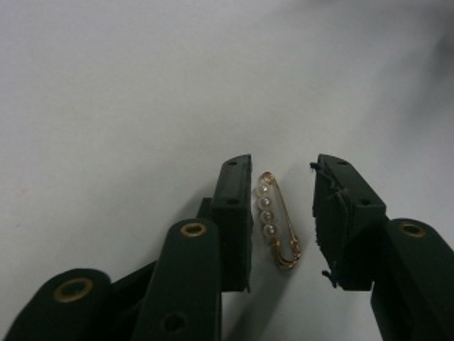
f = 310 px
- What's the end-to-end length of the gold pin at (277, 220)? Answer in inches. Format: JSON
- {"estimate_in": 1.5}
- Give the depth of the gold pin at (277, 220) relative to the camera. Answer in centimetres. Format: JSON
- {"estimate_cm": 12.0}
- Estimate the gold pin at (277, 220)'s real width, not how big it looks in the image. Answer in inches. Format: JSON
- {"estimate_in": 0.5}
